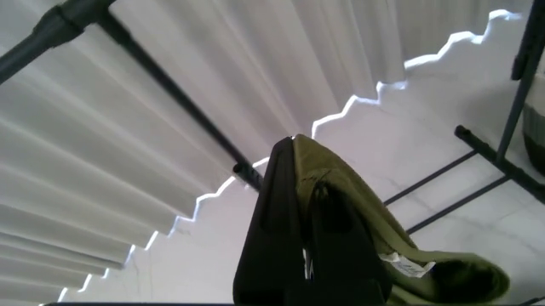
camera to pixel (x=492, y=85) distance pls
Answer: 4.0 ft
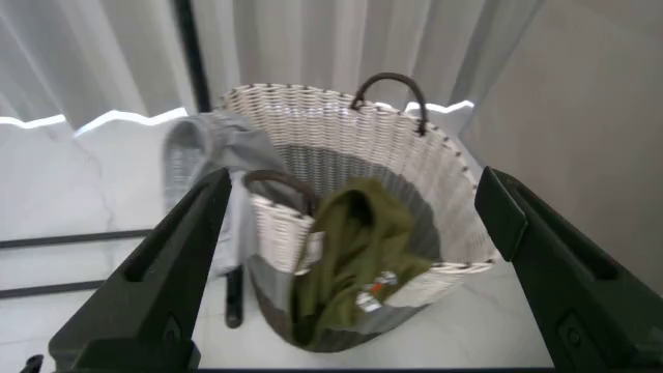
camera to pixel (x=267, y=189) distance pls
Answer: 1.5 ft
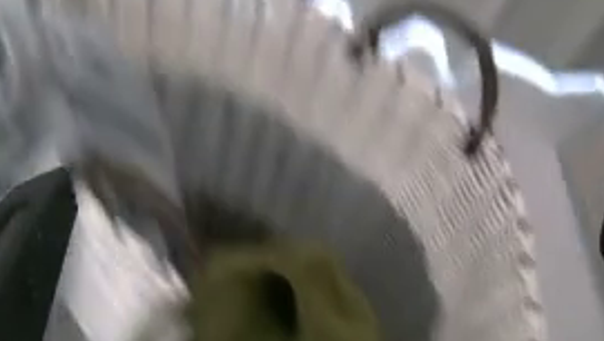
camera to pixel (x=458, y=299) distance pls
Answer: 2.1 ft
